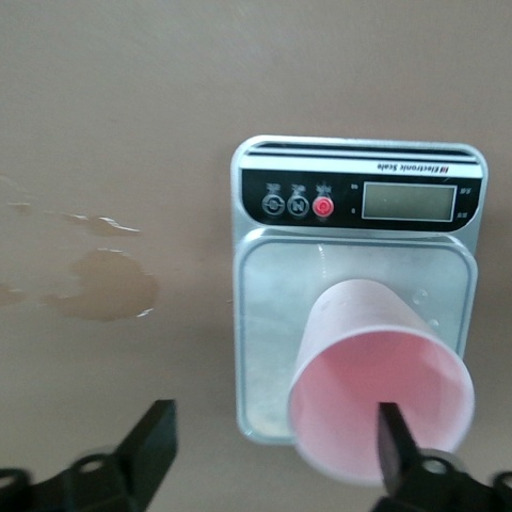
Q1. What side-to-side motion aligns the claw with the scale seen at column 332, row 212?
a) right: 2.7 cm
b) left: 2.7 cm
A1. a) right: 2.7 cm

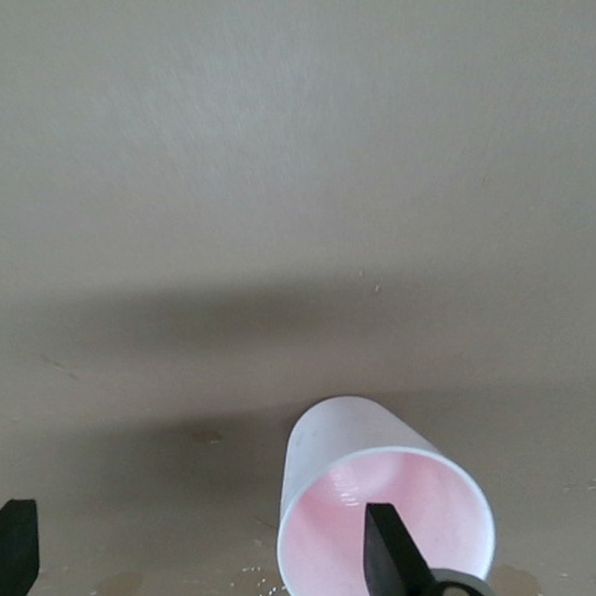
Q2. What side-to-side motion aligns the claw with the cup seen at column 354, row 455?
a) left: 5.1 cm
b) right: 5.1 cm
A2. b) right: 5.1 cm

